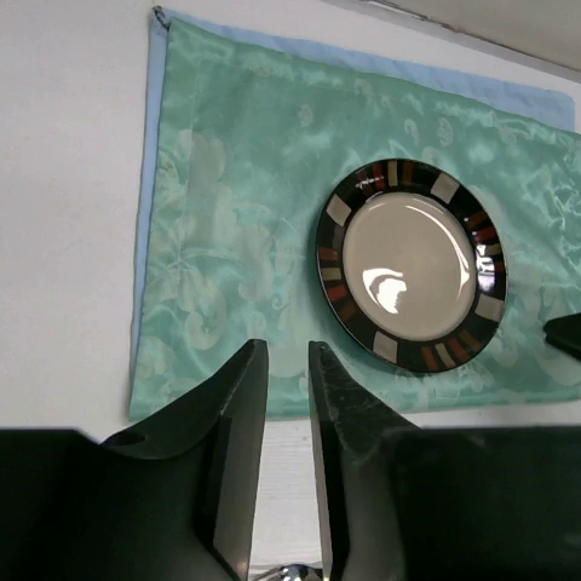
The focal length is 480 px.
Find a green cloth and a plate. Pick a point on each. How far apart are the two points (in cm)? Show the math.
Green cloth: pixel (264, 127), depth ≈ 47.1 cm
Plate: pixel (412, 260), depth ≈ 49.3 cm
Gap across the image ≈ 20.1 cm
Depth gap = 49.3 - 47.1 = 2.2 cm
Straight-line distance = √(gap across the image² + depth gap²) = √(20.1² + 2.2²) = 20.2 cm
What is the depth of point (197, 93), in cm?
45.5
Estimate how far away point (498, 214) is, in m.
0.547
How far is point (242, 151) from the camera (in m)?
0.458
